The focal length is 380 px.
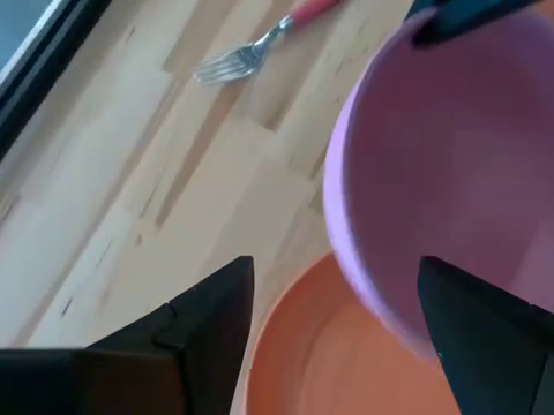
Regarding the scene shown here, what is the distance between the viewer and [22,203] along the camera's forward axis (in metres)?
0.32

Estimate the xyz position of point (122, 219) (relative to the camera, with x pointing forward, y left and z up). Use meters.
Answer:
(0.312, 0.123, -0.010)

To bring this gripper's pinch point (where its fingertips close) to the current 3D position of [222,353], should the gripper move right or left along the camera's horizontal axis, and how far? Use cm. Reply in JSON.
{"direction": "left", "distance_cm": 3.1}

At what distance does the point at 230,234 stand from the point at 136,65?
17.0 cm

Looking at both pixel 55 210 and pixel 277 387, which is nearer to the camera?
pixel 277 387

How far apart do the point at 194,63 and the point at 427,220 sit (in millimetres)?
254

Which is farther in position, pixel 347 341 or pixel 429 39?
pixel 347 341

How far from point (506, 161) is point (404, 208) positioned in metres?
0.06

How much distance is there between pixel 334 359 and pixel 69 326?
20.5 cm

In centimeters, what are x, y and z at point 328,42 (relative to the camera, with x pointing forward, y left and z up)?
(33.6, -4.7, 15.0)

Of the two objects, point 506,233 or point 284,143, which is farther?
point 284,143

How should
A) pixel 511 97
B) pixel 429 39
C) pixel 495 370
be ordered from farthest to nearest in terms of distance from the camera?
pixel 511 97 > pixel 429 39 > pixel 495 370

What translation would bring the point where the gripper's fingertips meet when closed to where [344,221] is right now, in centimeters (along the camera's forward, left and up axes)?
(2.0, -0.4, 1.5)

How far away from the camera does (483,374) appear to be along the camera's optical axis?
7.1 centimetres

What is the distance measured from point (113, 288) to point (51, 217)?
78mm

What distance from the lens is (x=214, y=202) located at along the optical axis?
31.3 centimetres

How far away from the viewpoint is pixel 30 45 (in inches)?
12.69

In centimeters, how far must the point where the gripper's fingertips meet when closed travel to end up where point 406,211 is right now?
7.4

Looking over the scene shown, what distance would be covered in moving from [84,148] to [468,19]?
0.30 metres

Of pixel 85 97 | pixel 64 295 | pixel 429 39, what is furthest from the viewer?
pixel 85 97

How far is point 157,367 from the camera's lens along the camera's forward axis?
0.05 meters

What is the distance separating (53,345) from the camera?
0.30 metres

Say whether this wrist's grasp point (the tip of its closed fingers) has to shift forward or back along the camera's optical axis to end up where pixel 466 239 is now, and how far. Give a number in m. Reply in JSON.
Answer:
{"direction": "forward", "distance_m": 0.065}

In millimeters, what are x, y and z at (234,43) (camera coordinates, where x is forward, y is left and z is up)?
(337, 37, 146)

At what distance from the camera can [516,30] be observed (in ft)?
0.49

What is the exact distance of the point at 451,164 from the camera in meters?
0.17

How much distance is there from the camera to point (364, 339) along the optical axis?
0.935ft
